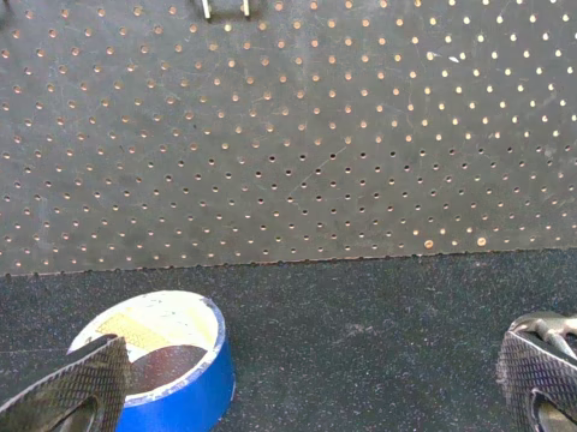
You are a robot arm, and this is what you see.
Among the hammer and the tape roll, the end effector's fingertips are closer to the tape roll.
